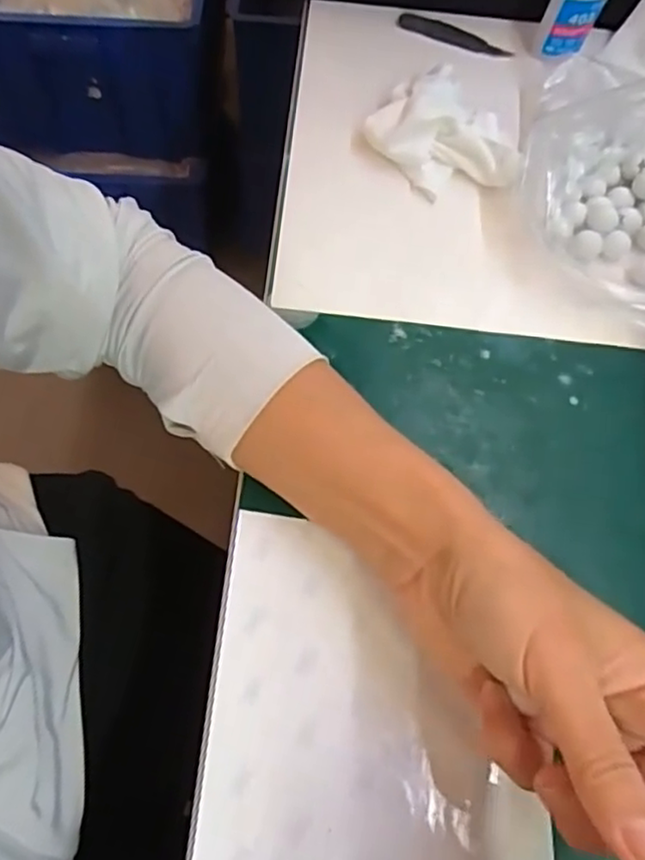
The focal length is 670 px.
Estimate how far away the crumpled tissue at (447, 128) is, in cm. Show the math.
Edge pixels: (408, 82), (506, 187)
Physical size ≈ 9.0 cm
Size in pixels = √((506 − 408)² + (187 − 82)²) = 144 px
Distance = focal length × physical size ÷ size in pixels = 670 × 9.0 ÷ 144 = 41.9 cm
